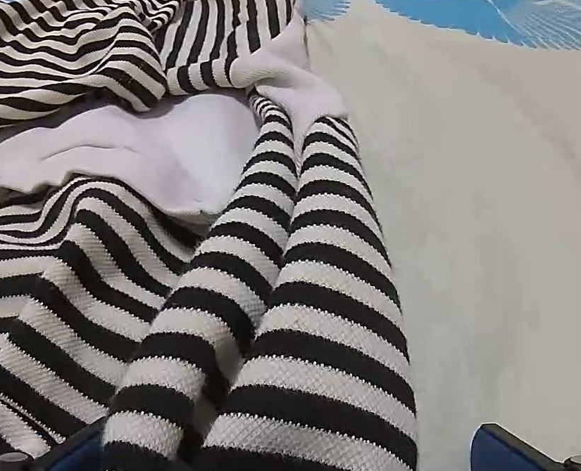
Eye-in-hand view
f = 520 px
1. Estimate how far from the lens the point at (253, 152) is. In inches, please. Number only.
9.4
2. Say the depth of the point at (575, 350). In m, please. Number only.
0.167
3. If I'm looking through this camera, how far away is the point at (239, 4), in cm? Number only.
39.1
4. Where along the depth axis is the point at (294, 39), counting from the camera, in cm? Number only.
34.4
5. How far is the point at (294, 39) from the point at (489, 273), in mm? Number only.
223
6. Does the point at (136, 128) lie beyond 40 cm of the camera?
no
